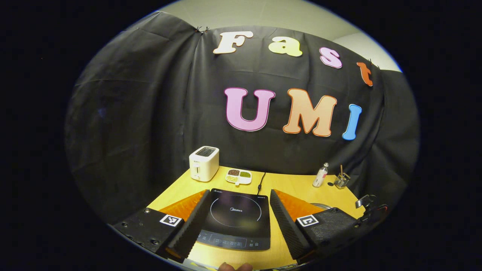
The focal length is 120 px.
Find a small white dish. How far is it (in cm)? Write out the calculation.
Location: (238, 176)
Edges: (225, 176), (251, 179)
Apparent span = √((251 − 225)² + (179 − 176)²) = 26 px
Actual span ≈ 15.7 cm
Depth = focal length × actual span / apparent span = 120 × 15.7 / 26 = 72.5 cm
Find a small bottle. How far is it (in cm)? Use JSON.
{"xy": [321, 175], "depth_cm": 57.6}
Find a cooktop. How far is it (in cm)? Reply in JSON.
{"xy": [237, 222], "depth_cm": 32.3}
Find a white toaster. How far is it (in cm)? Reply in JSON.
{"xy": [203, 163], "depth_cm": 57.2}
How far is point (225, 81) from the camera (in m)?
0.678
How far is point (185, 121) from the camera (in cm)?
76.2
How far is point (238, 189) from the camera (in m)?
0.587
